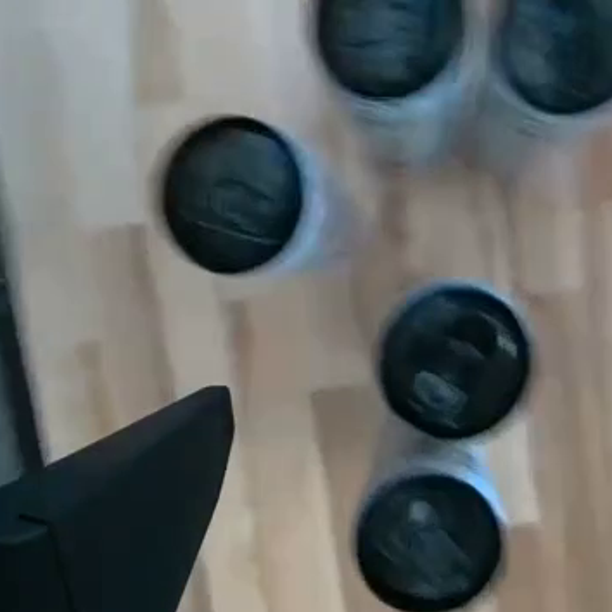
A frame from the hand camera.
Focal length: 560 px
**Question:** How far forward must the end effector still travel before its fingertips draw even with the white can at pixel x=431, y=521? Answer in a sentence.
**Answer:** Counting only the direction the gripper points, the white can at pixel x=431, y=521 is ahead of the jaw tips by 63 mm.

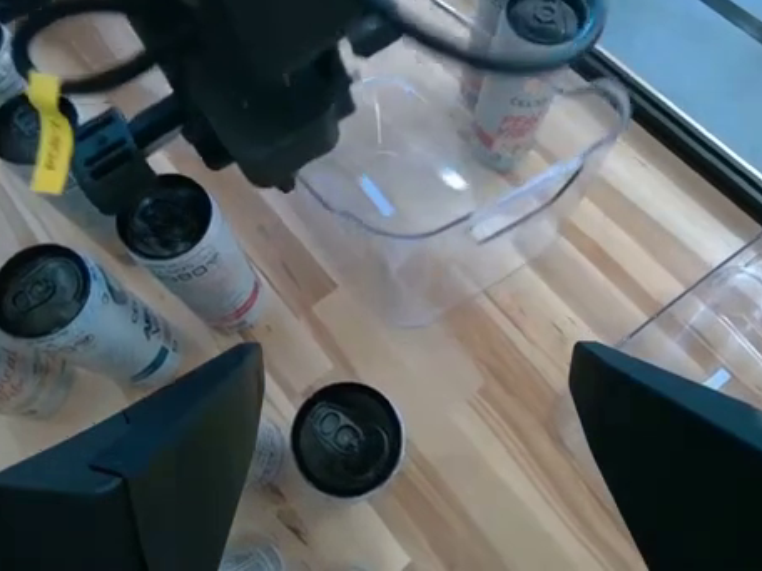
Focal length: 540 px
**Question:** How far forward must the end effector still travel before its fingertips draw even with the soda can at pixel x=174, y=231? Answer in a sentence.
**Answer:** Counting only the direction the gripper points, the soda can at pixel x=174, y=231 is ahead of the jaw tips by 197 mm.

